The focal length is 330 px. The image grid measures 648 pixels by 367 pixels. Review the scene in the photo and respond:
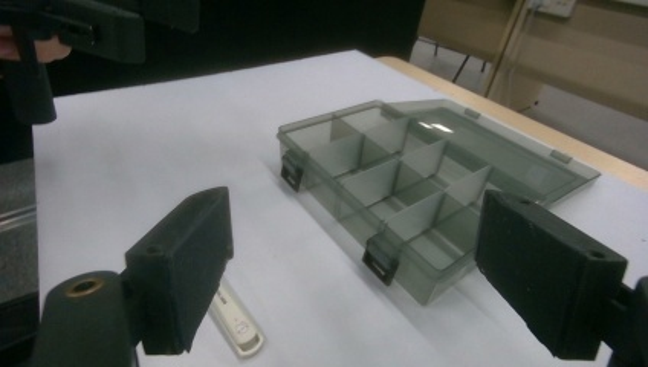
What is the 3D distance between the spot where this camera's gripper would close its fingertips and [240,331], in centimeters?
12.7

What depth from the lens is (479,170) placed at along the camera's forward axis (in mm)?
272

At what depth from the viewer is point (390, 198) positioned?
303 millimetres

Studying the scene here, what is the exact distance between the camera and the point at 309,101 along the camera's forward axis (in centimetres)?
45.4

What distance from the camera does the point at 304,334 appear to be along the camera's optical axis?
202 millimetres

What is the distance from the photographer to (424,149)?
0.295m

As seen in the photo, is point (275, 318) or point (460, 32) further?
point (460, 32)

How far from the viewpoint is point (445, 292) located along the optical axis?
9.12 inches

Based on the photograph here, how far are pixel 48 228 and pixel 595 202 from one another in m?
0.487

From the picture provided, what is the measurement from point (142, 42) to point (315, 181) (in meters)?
0.156

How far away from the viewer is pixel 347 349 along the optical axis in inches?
7.73

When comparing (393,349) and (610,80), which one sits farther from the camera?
(610,80)

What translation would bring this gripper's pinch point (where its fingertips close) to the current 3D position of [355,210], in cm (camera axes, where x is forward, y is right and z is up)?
(13.0, 1.4, -1.3)

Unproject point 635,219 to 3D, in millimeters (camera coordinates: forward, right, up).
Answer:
(311, 293, -34)

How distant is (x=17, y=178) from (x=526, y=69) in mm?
2089

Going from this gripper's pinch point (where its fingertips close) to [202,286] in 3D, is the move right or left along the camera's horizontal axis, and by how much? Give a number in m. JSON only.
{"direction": "left", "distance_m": 0.036}

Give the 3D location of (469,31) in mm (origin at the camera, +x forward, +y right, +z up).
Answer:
(1674, 743, 770)

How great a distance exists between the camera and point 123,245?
0.816 feet

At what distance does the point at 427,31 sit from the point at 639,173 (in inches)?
67.63

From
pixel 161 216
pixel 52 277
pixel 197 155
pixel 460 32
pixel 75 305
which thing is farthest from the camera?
pixel 460 32

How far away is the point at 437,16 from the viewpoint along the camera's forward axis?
1.788 m

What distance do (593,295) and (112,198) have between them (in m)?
0.324

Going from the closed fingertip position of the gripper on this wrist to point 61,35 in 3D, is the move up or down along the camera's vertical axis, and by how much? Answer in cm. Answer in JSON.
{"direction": "up", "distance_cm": 8.1}

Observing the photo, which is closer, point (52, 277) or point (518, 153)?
point (52, 277)

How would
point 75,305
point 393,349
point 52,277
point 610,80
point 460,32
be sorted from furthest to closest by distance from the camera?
point 460,32 > point 610,80 > point 52,277 > point 393,349 > point 75,305

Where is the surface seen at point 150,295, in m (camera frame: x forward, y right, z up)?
(0.065, -0.034, -0.022)

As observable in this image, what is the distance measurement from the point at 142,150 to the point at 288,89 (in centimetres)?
21.6
